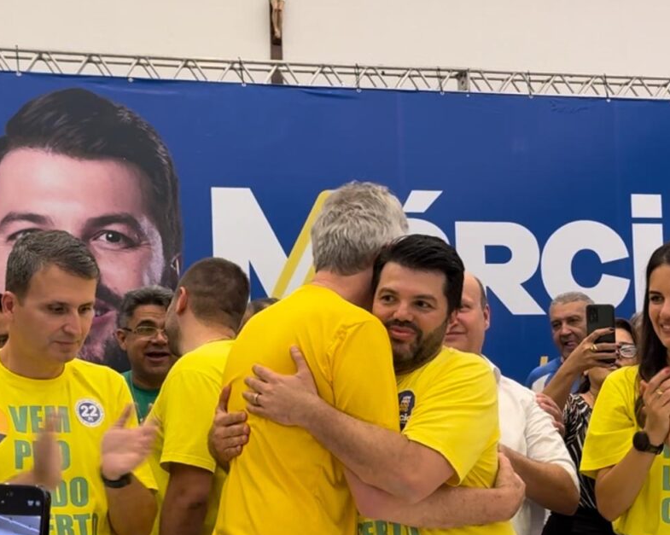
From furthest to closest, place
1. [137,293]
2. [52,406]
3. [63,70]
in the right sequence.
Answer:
[63,70] > [137,293] > [52,406]

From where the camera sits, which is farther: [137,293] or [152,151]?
[152,151]

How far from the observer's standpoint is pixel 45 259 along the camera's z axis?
2.40m

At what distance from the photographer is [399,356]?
7.09ft

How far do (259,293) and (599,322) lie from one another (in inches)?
96.8

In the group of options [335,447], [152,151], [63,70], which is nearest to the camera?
[335,447]

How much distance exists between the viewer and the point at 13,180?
5.48 m

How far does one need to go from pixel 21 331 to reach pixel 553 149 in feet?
14.6

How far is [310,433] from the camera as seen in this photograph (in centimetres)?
204

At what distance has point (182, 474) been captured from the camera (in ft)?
8.59

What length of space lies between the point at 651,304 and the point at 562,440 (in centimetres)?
45

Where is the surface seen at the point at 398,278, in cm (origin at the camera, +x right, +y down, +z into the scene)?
(12, 2, 211)

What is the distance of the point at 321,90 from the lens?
5.93 m

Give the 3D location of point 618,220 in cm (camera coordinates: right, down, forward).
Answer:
(166, -28, 629)

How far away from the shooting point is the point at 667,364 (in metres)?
2.81

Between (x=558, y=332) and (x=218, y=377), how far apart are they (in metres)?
2.97

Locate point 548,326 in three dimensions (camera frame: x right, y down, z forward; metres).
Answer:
(1.22, 0.34, 6.16)

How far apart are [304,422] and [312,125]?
4.08 metres

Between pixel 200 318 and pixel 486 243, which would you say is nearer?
pixel 200 318

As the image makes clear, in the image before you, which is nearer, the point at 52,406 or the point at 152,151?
the point at 52,406

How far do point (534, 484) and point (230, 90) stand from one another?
3.56 metres

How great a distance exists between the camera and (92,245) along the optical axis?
220 inches

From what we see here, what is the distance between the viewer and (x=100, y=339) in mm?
5681
